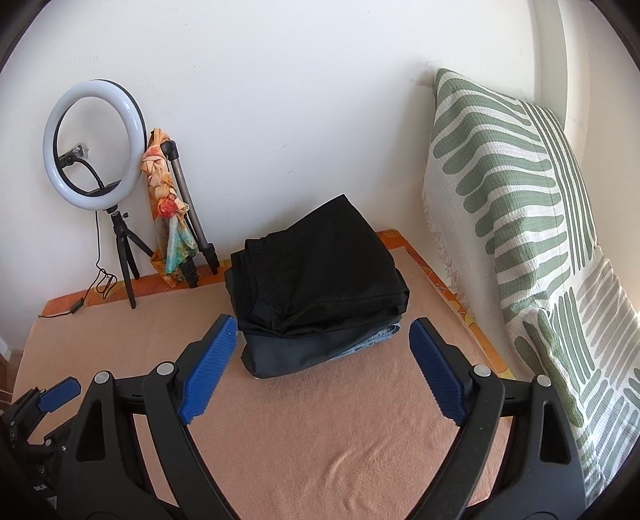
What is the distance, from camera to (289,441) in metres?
0.238

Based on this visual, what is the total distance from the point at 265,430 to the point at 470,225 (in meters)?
0.482

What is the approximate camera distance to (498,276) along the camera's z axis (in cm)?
36.8

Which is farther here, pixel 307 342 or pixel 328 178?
pixel 328 178

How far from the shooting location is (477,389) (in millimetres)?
60

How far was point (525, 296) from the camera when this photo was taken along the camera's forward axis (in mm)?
300

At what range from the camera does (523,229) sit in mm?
313

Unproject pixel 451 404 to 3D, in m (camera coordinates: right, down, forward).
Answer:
(0.044, 0.051, 0.063)

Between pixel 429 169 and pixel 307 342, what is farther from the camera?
pixel 429 169

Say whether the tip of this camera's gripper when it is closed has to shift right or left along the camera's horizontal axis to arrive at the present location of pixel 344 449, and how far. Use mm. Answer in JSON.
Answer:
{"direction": "right", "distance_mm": 27}

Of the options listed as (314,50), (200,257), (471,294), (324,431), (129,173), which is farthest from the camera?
(200,257)

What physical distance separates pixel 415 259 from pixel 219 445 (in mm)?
504

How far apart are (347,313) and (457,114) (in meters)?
0.418

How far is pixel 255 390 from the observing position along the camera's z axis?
29.9 centimetres

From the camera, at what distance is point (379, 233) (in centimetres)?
61.0

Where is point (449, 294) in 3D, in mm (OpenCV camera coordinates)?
(248, 80, 425)

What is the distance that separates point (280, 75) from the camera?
1.162ft

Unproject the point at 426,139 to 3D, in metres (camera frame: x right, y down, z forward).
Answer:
(0.246, -0.263, 0.493)

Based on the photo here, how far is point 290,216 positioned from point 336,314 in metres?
0.290

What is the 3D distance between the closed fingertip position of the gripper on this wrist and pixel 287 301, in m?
0.202

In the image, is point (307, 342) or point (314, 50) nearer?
point (307, 342)

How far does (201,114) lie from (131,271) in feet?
1.311

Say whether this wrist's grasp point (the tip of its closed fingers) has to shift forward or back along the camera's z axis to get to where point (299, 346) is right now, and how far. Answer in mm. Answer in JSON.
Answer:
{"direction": "forward", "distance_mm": 172}

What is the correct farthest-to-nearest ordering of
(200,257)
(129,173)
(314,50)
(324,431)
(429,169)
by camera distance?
(200,257) → (429,169) → (314,50) → (129,173) → (324,431)

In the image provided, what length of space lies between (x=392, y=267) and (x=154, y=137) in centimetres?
42.4

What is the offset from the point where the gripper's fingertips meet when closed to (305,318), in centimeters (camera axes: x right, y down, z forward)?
(-2.0, 4.5, 17.2)

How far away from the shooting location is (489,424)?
1.72 inches
